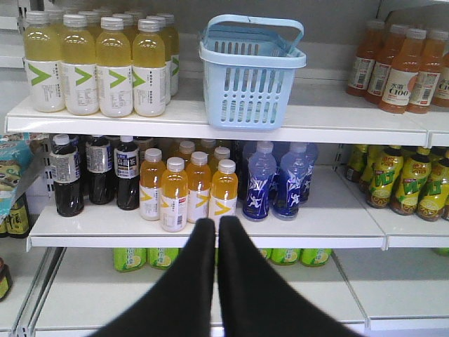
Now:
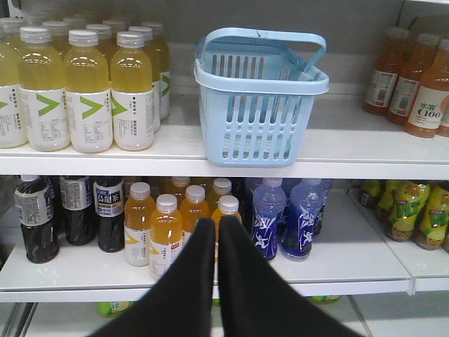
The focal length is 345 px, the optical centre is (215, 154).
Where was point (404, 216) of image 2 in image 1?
[381, 185]
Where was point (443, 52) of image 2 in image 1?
[409, 39]
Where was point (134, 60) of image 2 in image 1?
[151, 41]
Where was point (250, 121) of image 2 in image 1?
[242, 90]
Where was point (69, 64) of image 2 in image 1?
[100, 44]
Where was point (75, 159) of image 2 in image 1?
[103, 122]
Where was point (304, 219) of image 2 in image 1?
[291, 182]
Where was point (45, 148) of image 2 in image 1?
[79, 112]
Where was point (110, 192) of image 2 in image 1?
[128, 156]
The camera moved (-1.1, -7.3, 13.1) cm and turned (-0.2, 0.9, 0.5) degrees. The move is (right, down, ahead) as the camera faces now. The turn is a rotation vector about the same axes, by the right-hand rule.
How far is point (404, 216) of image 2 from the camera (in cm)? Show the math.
Match in image 1: (381, 185)
Lens distortion: small
Corrected for the turn = (381, 185) rotated by (0.2, -0.9, -0.5) degrees = (375, 182)
Shift in y = 182 − 216 = -34 px
Pixels from centre = 182 − 154 = 28 px
Depth = (focal length × move down − pixels from centre × move ahead) / shift = (345 × (-7.3) − 28 × 13.1) / (-34) = (-2518.5 − 366.8) / (-34) = -2885.3 / (-34) = 84.9 cm
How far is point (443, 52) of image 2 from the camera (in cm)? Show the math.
Match in image 1: (409, 39)
Lens distortion: small
Corrected for the turn = (409, 39) rotated by (0.2, -0.9, -0.5) degrees = (401, 37)
Shift in x = 401 − 443 = -42 px
Pixels from centre = 401 − 215 = 186 px
Depth = (focal length × move right − pixels from centre × move ahead) / shift = (345 × (-1.1) − 186 × 13.1) / (-42) = (-379.5 − 2436.6) / (-42) = -2816.1 / (-42) = 67.0 cm
